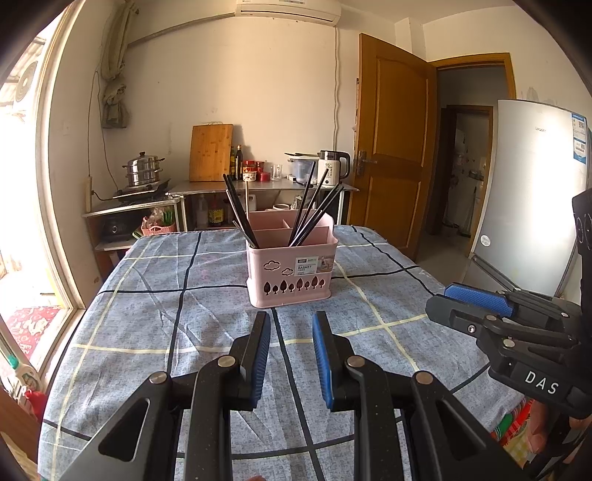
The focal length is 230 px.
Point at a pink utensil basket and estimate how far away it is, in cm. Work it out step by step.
Position in the image: (284, 276)
Edges: (247, 259), (334, 259)
Size in pixels = 334 - 247 = 87 px
Actual size ≈ 14.4 cm
Depth = focal length · actual size / size in pixels = 230 · 14.4 / 87 = 38.1 cm
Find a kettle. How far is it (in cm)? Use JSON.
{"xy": [329, 159], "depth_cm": 130.9}
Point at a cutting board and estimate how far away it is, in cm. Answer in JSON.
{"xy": [210, 141], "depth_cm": 142.0}
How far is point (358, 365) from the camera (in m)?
0.075
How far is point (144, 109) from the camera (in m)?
1.176
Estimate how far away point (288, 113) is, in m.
1.496
